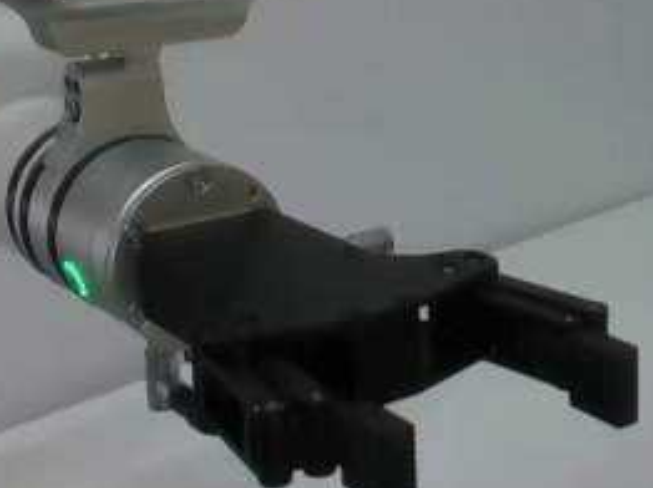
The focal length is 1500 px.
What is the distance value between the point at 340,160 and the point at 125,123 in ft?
1.59

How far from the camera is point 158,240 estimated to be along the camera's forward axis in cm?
44.1

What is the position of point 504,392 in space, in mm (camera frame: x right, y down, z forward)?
(87, 73, 744)

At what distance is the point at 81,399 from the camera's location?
0.94m

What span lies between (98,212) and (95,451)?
15.57 inches

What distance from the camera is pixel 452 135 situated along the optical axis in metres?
0.98

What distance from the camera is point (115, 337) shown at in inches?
37.17

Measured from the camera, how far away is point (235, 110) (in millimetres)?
942

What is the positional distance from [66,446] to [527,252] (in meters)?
0.31

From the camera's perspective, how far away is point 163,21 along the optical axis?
1.487ft

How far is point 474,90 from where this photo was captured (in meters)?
0.97

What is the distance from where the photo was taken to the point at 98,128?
480 millimetres

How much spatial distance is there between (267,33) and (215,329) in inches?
22.82

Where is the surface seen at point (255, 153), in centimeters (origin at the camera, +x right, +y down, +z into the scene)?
(-4.5, -5.7, 95.1)

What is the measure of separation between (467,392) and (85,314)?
282 millimetres

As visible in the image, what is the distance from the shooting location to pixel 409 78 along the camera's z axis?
3.155 ft

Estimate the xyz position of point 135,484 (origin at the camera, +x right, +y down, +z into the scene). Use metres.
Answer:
(-0.092, 0.117, 0.765)
